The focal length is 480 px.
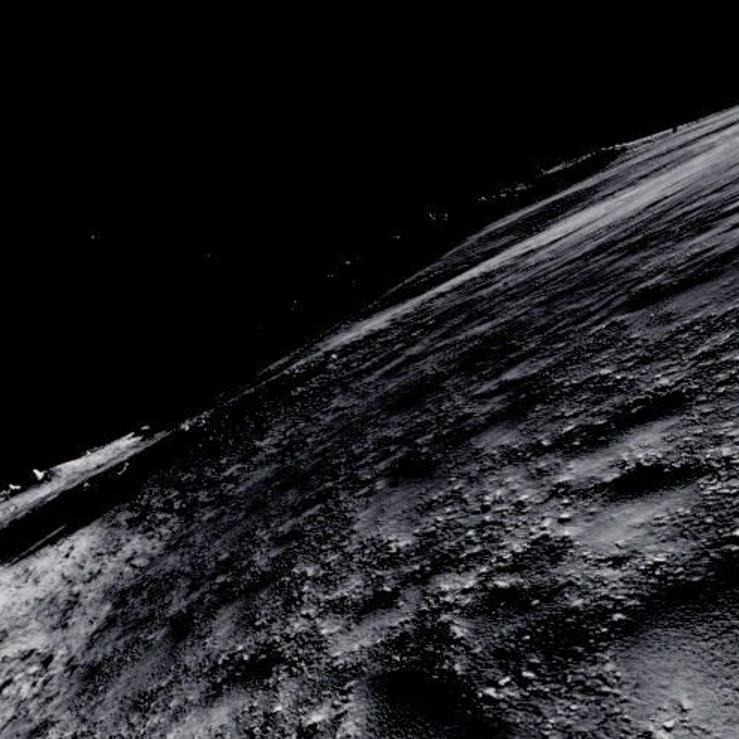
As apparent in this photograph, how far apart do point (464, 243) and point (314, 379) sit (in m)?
44.1

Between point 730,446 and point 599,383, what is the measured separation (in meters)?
2.31

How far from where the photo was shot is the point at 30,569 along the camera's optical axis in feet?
73.1

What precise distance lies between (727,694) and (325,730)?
7.59ft

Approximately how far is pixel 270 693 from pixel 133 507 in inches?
899

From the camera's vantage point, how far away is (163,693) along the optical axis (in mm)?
5310

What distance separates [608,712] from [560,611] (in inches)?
26.9

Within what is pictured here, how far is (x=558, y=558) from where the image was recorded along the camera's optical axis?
291 cm

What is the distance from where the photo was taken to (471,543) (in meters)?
3.80

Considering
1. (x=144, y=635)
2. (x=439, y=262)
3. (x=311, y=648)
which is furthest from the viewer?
(x=439, y=262)

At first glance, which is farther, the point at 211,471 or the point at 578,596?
the point at 211,471

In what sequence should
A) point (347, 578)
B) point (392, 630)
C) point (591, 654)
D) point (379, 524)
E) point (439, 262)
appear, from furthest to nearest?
point (439, 262)
point (379, 524)
point (347, 578)
point (392, 630)
point (591, 654)

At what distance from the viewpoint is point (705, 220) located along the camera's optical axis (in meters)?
8.28

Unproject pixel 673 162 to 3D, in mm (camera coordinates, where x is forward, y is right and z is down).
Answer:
(36787, 23789, -16015)

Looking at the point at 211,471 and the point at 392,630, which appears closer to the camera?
the point at 392,630

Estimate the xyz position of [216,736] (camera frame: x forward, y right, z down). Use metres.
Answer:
(3.71, -1.20, 2.91)

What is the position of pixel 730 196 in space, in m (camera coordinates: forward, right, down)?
(8.70, 6.75, -3.20)

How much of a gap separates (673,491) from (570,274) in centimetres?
985

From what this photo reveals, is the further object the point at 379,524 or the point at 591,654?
the point at 379,524

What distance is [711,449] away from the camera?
289cm

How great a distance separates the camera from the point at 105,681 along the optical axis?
7.10 meters

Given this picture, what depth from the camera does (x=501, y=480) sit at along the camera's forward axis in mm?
4524

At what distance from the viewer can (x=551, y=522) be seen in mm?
3321
